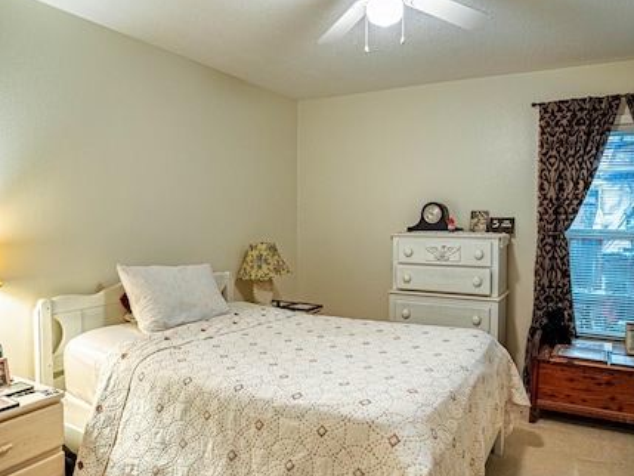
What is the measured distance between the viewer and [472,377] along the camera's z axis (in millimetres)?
2187

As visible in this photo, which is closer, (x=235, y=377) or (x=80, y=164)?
(x=235, y=377)

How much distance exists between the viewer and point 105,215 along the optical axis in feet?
10.2

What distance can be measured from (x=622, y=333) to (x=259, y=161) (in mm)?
3265

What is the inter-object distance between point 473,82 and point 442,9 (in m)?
1.92

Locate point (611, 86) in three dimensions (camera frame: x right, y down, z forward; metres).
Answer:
(2.21, -1.14, 3.50)

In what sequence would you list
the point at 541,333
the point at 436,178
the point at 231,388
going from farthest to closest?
the point at 436,178 → the point at 541,333 → the point at 231,388

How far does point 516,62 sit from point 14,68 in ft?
10.7

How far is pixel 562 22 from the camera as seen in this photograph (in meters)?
2.78

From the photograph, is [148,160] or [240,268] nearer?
[148,160]

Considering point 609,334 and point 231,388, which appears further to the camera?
point 609,334

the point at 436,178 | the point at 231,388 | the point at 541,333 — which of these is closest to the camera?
the point at 231,388

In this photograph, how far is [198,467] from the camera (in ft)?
6.53

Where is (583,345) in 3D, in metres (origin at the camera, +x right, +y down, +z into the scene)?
(1.99, 0.80, 3.53)

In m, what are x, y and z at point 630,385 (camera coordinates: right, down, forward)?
(2.04, 0.95, 3.05)

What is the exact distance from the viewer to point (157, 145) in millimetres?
3404

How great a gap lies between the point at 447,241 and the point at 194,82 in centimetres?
227

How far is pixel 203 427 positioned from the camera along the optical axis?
78.9 inches

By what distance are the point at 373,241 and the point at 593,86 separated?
2209 mm

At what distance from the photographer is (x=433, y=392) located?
191cm

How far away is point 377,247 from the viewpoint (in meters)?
4.54

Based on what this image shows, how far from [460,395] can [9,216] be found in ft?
7.94

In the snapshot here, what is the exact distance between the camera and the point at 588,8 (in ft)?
8.43
